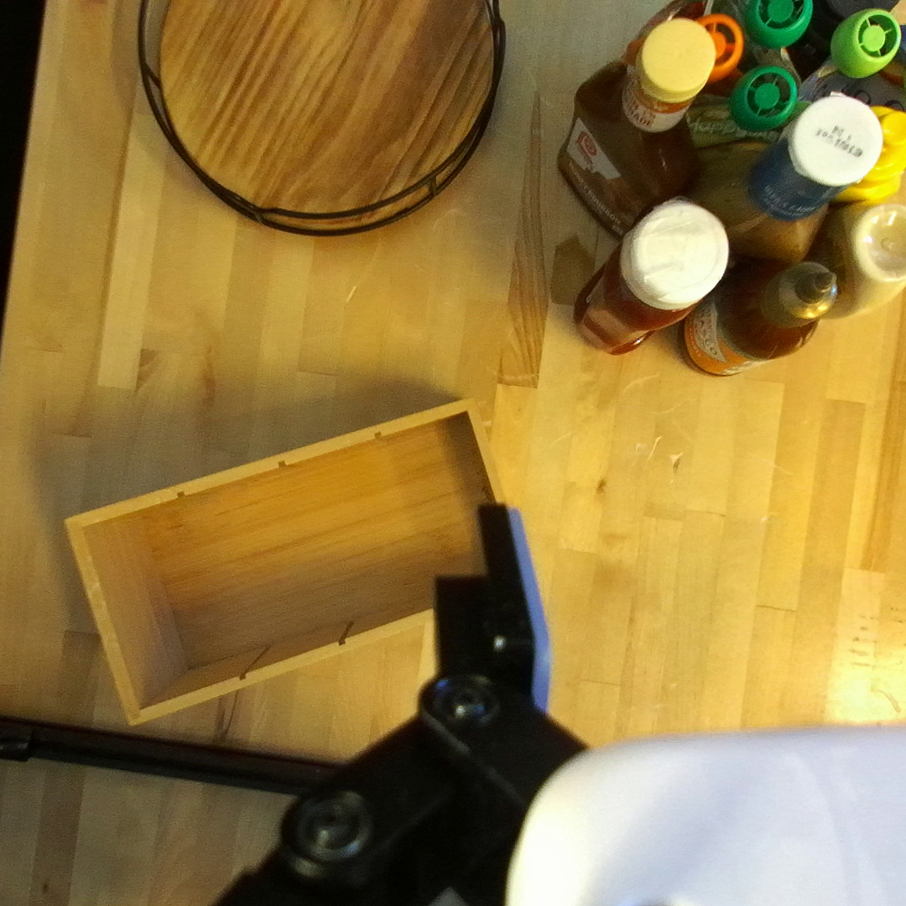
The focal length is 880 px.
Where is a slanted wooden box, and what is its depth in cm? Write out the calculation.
Position in the image: (256, 567)
Edges: (96, 623), (497, 498)
Span in pixels = √((497 - 96)² + (623 - 498)²) = 420 px
True span ≈ 26.7 cm
Distance = focal length × true span / span in pixels = 880 × 26.7 / 420 = 55.9 cm
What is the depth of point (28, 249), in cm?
62.8
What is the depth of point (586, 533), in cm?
61.4
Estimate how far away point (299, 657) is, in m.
0.53
